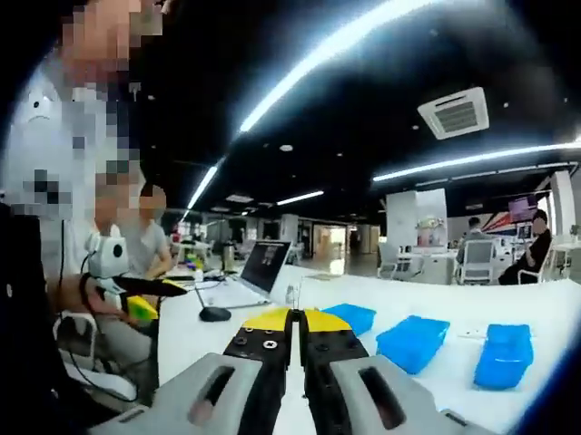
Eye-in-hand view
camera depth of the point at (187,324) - 15.6 in
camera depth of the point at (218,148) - 127.8 in
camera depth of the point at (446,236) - 113.7 in
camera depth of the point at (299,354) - 12.9 in
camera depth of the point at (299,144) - 122.7 in
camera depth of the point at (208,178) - 175.2 in
